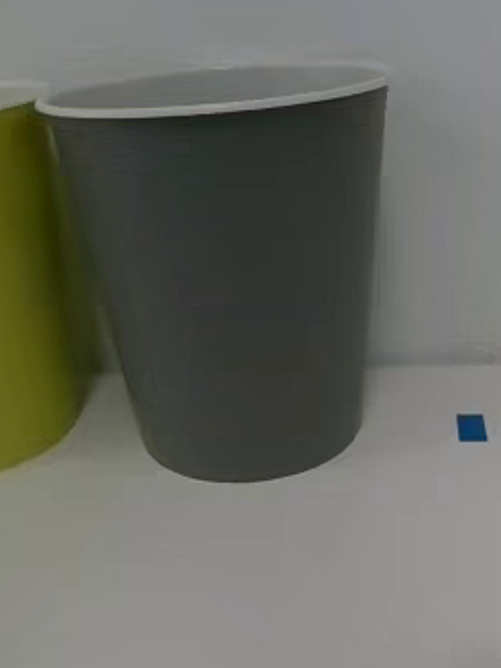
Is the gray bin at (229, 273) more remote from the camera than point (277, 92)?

no

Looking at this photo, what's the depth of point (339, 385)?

approximately 50.7 centimetres

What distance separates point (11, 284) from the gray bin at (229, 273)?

approximately 15.4 centimetres

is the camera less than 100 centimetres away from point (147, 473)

yes

